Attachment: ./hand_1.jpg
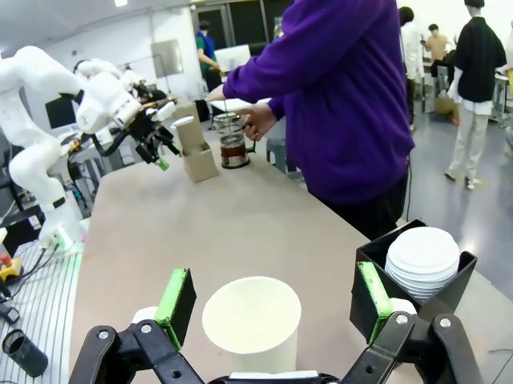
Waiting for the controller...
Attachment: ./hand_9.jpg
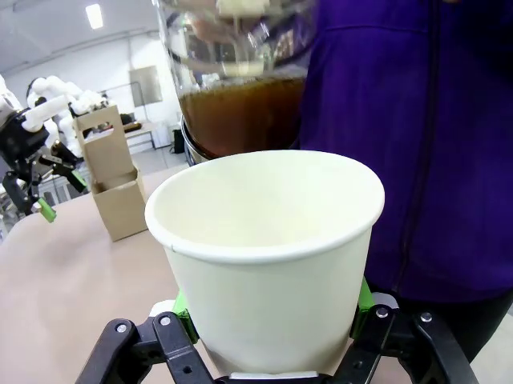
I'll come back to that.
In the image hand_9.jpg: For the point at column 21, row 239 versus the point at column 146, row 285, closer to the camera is the point at column 146, row 285.
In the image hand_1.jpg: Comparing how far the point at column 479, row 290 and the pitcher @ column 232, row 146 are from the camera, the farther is the point at column 479, row 290.
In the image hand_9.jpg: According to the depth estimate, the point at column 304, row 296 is 7.3 cm from the camera.
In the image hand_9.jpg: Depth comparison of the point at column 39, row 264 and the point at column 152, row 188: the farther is the point at column 152, row 188.
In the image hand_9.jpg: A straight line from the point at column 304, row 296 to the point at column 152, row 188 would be 68.0 cm long.
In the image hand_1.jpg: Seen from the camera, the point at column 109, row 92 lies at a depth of 69.1 cm.
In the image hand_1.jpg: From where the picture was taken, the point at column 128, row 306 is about 48.4 cm away.
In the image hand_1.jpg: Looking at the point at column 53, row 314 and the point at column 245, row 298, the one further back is the point at column 53, row 314.
